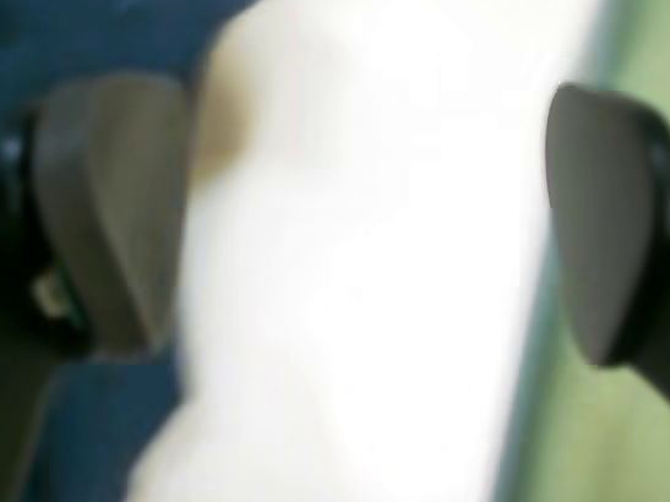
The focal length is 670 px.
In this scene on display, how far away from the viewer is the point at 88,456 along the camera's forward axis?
0.531ft

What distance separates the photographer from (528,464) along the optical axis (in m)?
0.209

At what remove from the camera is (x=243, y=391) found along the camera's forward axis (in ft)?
0.592

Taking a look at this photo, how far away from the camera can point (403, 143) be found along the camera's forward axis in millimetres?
196

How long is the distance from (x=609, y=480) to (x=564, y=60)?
0.449 ft

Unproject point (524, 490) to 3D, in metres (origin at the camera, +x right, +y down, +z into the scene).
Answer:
(0.057, 0.071, 0.208)

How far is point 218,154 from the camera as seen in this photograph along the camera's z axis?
17.7 cm

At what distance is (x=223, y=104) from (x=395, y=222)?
5.9 centimetres

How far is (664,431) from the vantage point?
0.230 m

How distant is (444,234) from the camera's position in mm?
201

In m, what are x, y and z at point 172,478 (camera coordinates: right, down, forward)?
(-0.040, 0.055, 0.174)

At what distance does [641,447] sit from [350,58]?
0.521 ft

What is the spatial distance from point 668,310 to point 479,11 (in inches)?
6.09

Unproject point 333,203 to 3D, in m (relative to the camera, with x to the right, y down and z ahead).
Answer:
(0.000, -0.014, 0.189)

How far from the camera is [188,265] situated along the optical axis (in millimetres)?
175

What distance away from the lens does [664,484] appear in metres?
0.229
